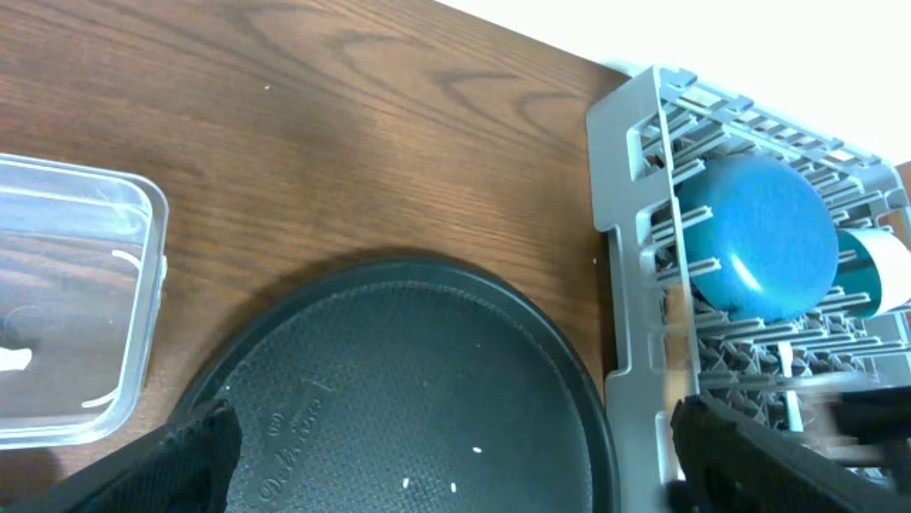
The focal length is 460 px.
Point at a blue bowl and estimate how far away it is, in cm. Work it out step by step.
Pixel: (770, 237)
Edges: (748, 157), (772, 319)
Span in the image = √((772 - 748)² + (319 - 157)²) = 164 px
Physical span ≈ 17.3 cm
Depth = focal length · physical span / span in the image = 460 · 17.3 / 164 = 48.5 cm
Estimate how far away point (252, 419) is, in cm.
31.5
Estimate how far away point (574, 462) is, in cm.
41.2
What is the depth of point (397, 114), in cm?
44.0
